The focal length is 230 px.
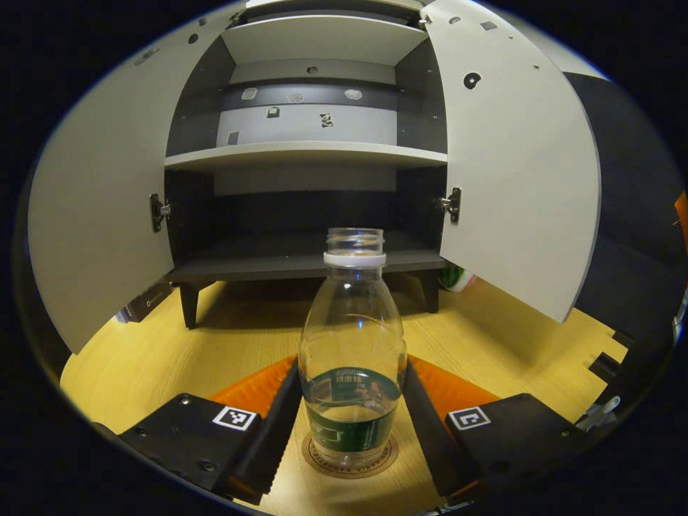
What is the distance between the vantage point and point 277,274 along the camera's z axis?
0.313m

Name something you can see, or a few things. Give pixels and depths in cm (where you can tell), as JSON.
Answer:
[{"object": "round brown patterned coaster", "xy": [350, 471]}, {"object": "cabinet", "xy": [307, 154]}, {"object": "yellow wood-grain table", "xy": [181, 358], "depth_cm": 24.7}, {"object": "bottle", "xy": [352, 351], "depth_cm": 10.2}]

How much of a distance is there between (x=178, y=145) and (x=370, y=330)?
43.7 cm

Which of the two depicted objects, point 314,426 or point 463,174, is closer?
point 314,426

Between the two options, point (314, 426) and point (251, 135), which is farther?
point (251, 135)

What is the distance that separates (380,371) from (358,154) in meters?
0.335

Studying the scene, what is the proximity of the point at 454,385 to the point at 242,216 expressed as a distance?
0.556m

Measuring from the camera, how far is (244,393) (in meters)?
0.088

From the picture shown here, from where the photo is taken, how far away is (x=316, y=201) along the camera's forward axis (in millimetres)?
543

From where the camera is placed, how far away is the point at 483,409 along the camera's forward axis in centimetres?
6.0

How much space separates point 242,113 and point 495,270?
67.0 centimetres

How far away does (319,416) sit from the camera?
0.101 metres

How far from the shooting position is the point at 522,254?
20.1 cm

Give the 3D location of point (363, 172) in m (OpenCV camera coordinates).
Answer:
(0.048, -0.246, 0.541)

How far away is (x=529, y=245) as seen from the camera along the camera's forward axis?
190 mm

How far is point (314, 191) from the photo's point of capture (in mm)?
534

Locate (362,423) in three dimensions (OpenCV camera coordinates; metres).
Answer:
(0.009, 0.105, 0.096)

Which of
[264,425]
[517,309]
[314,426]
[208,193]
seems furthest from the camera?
[208,193]
